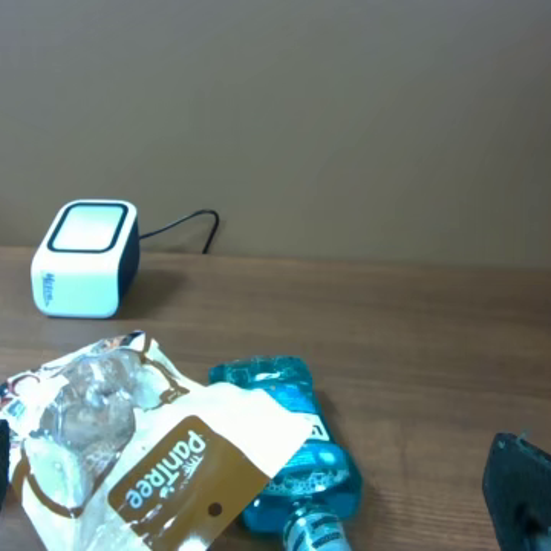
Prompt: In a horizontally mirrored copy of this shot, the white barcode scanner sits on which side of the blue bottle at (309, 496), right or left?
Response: Right

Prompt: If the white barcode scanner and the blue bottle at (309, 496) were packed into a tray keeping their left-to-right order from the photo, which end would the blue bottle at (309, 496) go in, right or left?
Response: Right

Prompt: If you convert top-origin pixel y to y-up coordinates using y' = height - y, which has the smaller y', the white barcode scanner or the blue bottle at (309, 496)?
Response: The blue bottle

